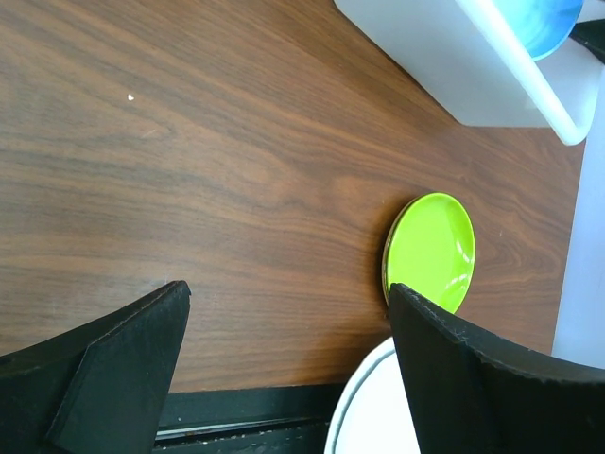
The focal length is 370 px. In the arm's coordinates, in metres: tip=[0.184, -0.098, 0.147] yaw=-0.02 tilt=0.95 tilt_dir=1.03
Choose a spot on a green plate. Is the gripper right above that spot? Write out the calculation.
Green plate: at (429, 250)
Where the gripper would land: (180, 253)
Offset right in the picture ≈ 0.281 m
Offset up in the picture ≈ -0.014 m
Picture right, in the arm's axes = (cos(yaw), sin(yaw)) = (cos(-0.02), sin(-0.02)) = (1.000, -0.020)
Picture up, in the arm's axes = (-sin(yaw), cos(yaw)) = (0.020, 1.000)
Move = offset right * picture right + offset up * picture up = 0.281 * (1.000, -0.020) + (-0.014) * (0.020, 1.000) = (0.281, -0.020) m
New position = tip + move = (0.184, -0.098) + (0.281, -0.020) = (0.465, -0.118) m
Distance to move = sqrt(0.281^2 + (-0.020)^2) = 0.282 m
Lined up (within 0.02 m)? 0.282 >= 0.02, so no
